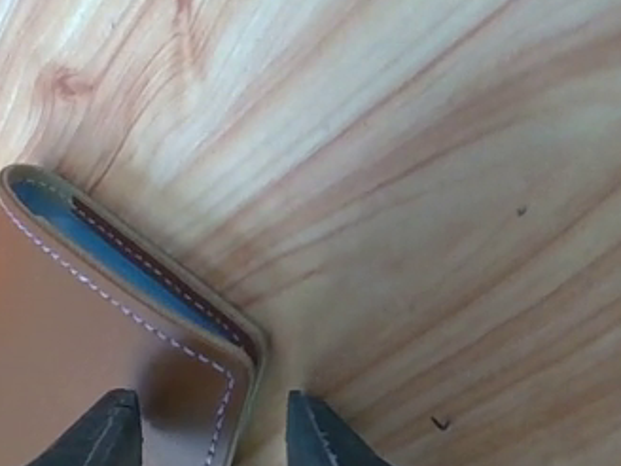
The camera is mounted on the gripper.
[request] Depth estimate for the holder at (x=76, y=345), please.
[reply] 15.9 cm
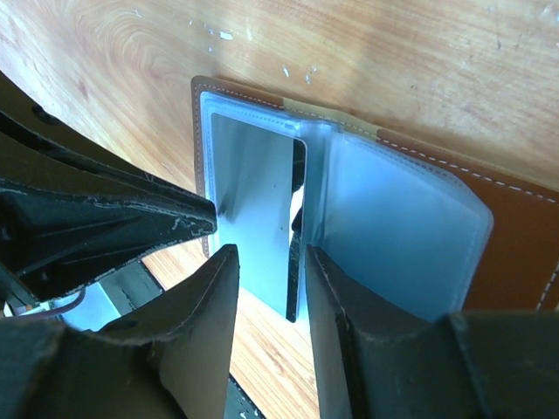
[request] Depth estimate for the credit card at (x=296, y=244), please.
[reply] 15.2 cm
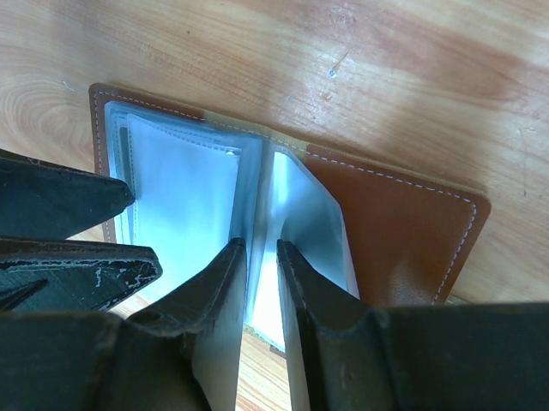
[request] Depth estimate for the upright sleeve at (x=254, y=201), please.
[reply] 13.9 cm
